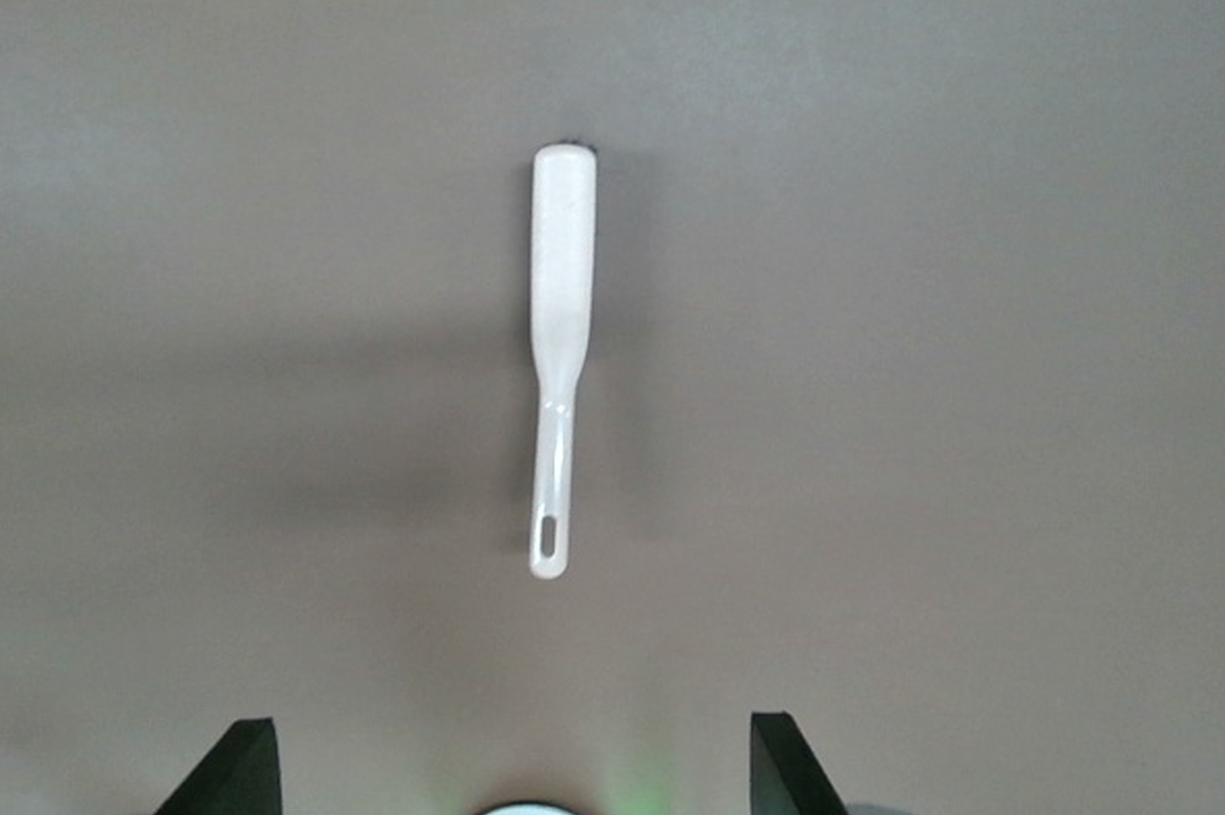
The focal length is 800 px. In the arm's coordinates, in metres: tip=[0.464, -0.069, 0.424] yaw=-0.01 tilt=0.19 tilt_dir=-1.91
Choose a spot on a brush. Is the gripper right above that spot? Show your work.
Brush: at (557, 360)
Where the gripper would land: (581, 353)
Offset right in the picture ~ -0.016 m
Offset up in the picture ~ -0.004 m
Picture right, in the arm's axes = (cos(yaw), sin(yaw)) = (cos(-0.01), sin(-0.01)) = (1.000, -0.010)
Picture up, in the arm's axes = (-sin(yaw), cos(yaw)) = (0.010, 1.000)
Move = offset right * picture right + offset up * picture up = -0.016 * (1.000, -0.010) + (-0.004) * (0.010, 1.000) = (-0.016, -0.004) m
Goal = tip + move = (0.464, -0.069) + (-0.016, -0.004) = (0.448, -0.073) m
Length of the move = sqrt((-0.016)**2 + (-0.004)**2) = 0.016 m
Lined up (within 0.02 m)? 0.016 < 0.02, so yes
